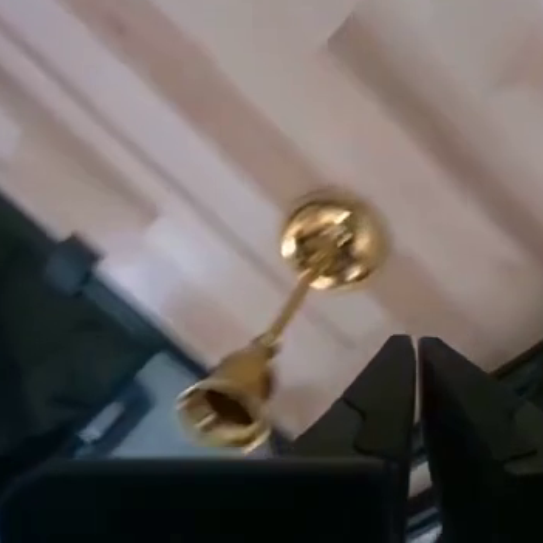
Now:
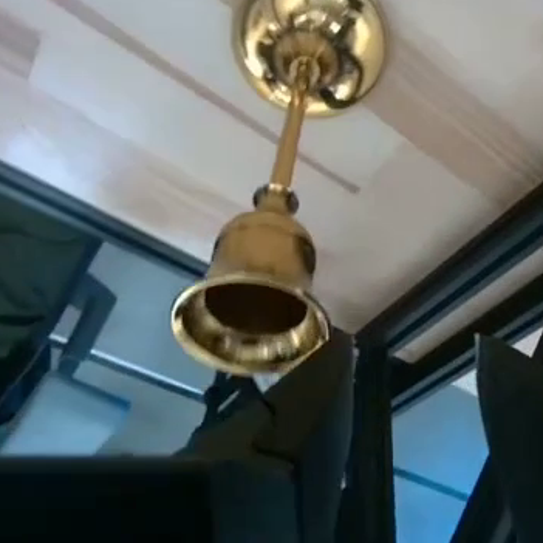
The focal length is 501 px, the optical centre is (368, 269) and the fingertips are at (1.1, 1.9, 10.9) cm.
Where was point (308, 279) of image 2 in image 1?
[260, 403]
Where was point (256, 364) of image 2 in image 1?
[221, 440]
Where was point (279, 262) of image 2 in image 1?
[247, 387]
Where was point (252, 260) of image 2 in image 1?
[235, 381]
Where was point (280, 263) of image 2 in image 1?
[247, 388]
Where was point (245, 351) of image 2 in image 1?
[218, 434]
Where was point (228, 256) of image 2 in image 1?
[223, 374]
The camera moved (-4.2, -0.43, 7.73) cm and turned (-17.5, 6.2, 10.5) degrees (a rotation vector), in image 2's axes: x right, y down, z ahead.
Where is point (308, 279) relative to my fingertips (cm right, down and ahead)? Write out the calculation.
In image 1: (260, 403)
Lens distortion: small
Corrected for the turn = (260, 403) rotated by (17.5, -6.2, -10.5) degrees = (219, 271)
Parallax in x = 219 - 308 = -89 px
Pixels from centre = 219 - 368 = -149 px
Depth = (focal length · move right - pixels from centre · move ahead) / parallax = (501 · (-4.2) - (-149) · 7.73) / (-89) = (-2104.2 - (-1151.77)) / (-89) = -952.43 / (-89) = 10.7 cm
Right of the camera = (x - centre x) · depth / focal length = (308 - 368) · 10.7 / 501 = -1.3 cm
Down from the camera = (y - centre y) · depth / focal length = (279 - 269) · 10.7 / 501 = 0.2 cm
Offset = (right, down, depth) - fingertips = (-1.3, 0.2, 10.7) - (1.1, 1.9, 10.9) = (-2.4, -1.7, -0.2) cm
Between the fingers? maybe
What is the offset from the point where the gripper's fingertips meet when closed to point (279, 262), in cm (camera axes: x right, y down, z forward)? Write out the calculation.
In image 1: (247, 387)
Lens distortion: small
Corrected for the turn = (247, 387) rotated by (17.5, -6.2, -10.5) degrees = (202, 259)
Parallax in x = 202 - 279 = -77 px
Pixels from centre = 202 - 368 = -166 px
Depth = (focal length · move right - pixels from centre · move ahead) / parallax = (501 · (-4.2) - (-166) · 7.73) / (-77) = (-2104.2 - (-1283.18)) / (-77) = -821.02 / (-77) = 10.7 cm
Right of the camera = (x - centre x) · depth / focal length = (279 - 368) · 10.7 / 501 = -1.9 cm
Down from the camera = (y - centre y) · depth / focal length = (262 - 269) · 10.7 / 501 = -0.1 cm
Offset = (right, down, depth) - fingertips = (-1.9, -0.1, 10.7) - (1.1, 1.9, 10.9) = (-3.0, -2.0, -0.2) cm
Between the fingers? no
